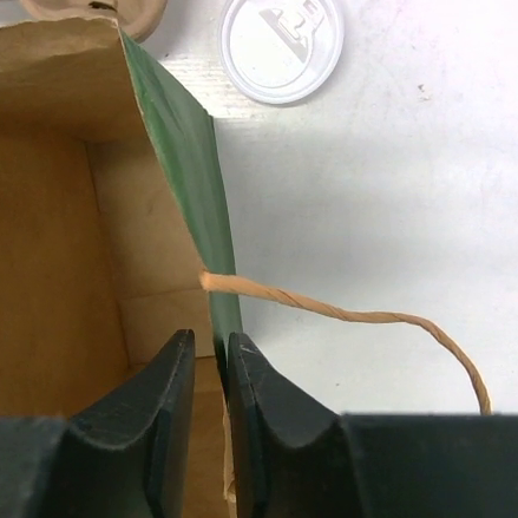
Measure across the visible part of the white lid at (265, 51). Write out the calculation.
True span ≈ 9.0 cm
Endpoints: (221, 51), (340, 51)
Span in pixels = 340 - 221 = 119 px
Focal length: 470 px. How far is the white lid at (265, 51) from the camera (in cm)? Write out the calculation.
Depth = focal length × true span / span in pixels = 470 × 9.0 / 119 = 35.5 cm
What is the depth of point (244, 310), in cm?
41.4
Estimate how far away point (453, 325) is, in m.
0.40
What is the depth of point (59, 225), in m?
0.31
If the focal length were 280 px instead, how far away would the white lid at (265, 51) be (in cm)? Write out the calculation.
Depth = focal length × true span / span in pixels = 280 × 9.0 / 119 = 21.2 cm
